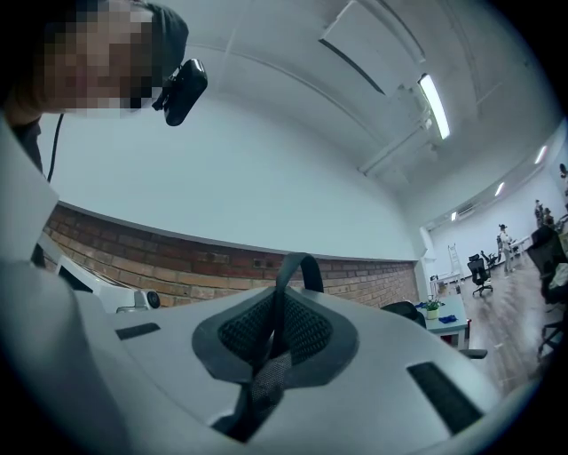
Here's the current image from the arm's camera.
Query: Find the distance between the spot at pixel [240, 138] and the camera. In cm, please. No need to be exact. Return JSON.
Result: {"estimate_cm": 86}
Query: Find the distance between the spot at pixel [325, 250] and the camera. In cm, please. No need to be exact. Return JSON.
Result: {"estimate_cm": 79}
Query: Find the distance between the spot at pixel [309, 191] and the camera. In cm, please. No need to be exact. Return JSON.
Result: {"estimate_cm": 96}
Query: Find the distance between the spot at pixel [265, 186] and the camera. In cm, please. No need to be exact. Return JSON.
Result: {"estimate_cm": 78}
Query: Find the distance between the spot at pixel [308, 180] and the camera. In cm, please. No need to be exact. Return JSON.
Result: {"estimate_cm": 101}
Query: Find the distance between the spot at pixel [266, 235] and the camera. In cm, please. No need to be exact. Return JSON.
Result: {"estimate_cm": 65}
Query: Depth reading at the spot at pixel [376, 202] (cm)? No need to be exact. Return JSON.
Result: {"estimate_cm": 164}
